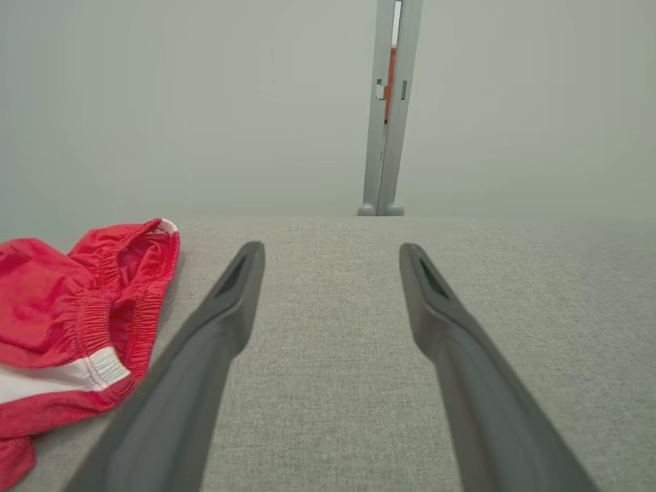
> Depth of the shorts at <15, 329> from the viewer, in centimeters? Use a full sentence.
The shorts at <15, 329> sits 20.2cm from the camera.
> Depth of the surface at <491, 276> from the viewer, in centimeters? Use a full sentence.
The surface at <491, 276> sits 31.8cm from the camera.
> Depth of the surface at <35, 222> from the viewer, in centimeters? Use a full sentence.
The surface at <35, 222> sits 72.2cm from the camera.
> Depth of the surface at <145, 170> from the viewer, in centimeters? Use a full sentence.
The surface at <145, 170> sits 68.9cm from the camera.
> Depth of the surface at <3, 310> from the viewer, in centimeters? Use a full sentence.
The surface at <3, 310> sits 21.7cm from the camera.
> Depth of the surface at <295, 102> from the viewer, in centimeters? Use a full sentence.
The surface at <295, 102> sits 64.6cm from the camera.
